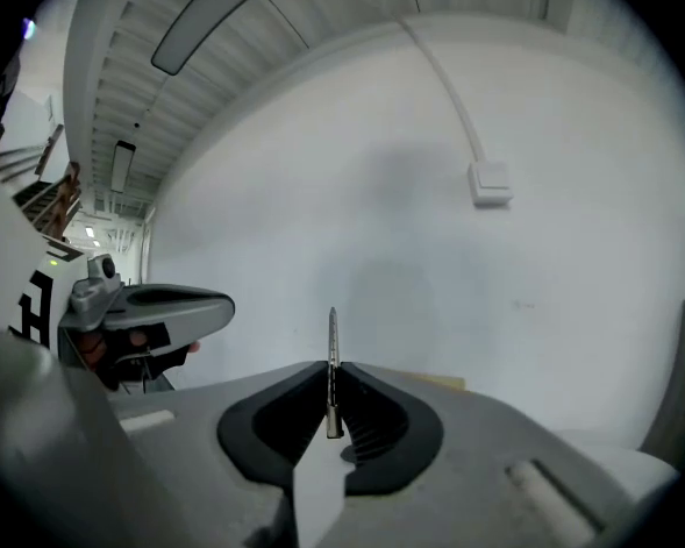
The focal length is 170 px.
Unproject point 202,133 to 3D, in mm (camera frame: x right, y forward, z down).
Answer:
(-1220, 1038, -1254)

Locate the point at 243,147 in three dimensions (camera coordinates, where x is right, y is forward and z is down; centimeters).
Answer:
(-49.2, 69.9, -64.2)

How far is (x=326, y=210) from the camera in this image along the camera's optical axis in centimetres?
49.0

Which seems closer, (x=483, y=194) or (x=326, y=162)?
(x=483, y=194)

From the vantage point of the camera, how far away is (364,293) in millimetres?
440

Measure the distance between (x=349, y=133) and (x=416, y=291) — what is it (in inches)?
19.97

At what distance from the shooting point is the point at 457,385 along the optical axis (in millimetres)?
313

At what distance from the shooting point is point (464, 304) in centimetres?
34.4

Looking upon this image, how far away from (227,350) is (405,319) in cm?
79.3

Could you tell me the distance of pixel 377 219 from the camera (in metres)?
0.43

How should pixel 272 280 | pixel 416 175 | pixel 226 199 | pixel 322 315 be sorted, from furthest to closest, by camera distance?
pixel 226 199 → pixel 272 280 → pixel 322 315 → pixel 416 175

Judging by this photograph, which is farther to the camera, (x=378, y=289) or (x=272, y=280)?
(x=272, y=280)

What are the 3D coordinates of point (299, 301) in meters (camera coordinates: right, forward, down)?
(-0.131, 0.523, 0.085)

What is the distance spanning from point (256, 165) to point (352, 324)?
742 mm

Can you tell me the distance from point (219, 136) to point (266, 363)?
1413 mm

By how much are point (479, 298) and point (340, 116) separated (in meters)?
0.68

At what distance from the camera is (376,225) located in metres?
0.43

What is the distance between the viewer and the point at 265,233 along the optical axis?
1.945 ft

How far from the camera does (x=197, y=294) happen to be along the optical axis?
107 mm

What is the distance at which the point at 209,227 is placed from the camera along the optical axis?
2.579ft

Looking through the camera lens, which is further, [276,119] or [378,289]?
[276,119]

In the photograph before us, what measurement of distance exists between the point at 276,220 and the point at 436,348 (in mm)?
612

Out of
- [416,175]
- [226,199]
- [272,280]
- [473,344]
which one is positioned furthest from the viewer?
[226,199]
